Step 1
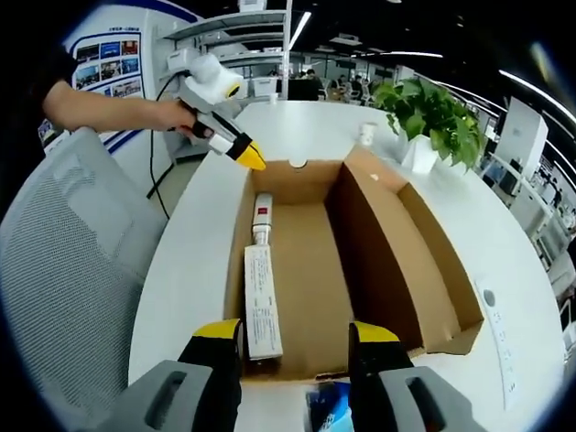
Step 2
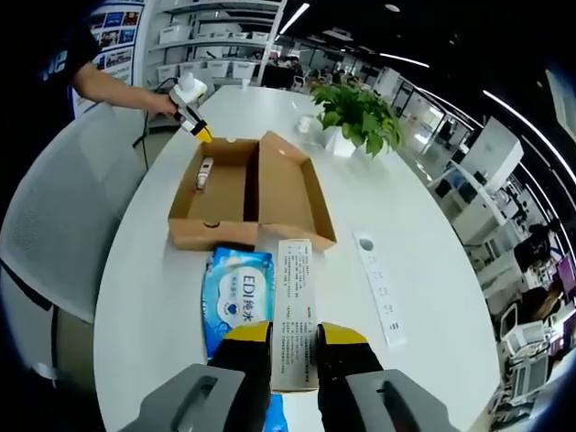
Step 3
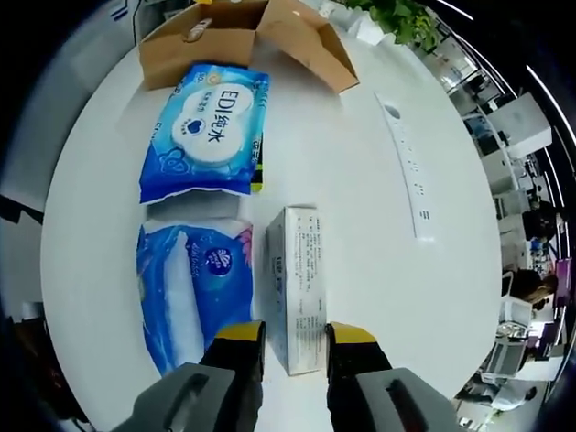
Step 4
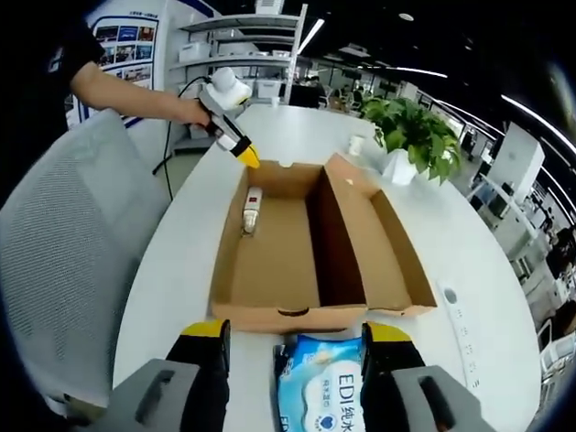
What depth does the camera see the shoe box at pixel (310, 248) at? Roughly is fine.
329mm

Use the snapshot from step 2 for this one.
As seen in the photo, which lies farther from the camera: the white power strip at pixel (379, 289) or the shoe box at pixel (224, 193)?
the shoe box

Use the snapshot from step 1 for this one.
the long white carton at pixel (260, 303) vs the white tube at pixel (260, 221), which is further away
the white tube

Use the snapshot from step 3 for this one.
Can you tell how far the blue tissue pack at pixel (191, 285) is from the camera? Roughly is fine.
94mm

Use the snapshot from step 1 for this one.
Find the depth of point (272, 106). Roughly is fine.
1146mm

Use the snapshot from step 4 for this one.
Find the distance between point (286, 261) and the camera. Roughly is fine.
303mm

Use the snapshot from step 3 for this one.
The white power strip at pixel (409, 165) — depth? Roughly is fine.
267mm

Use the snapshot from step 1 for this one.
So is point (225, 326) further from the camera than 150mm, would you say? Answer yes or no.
no

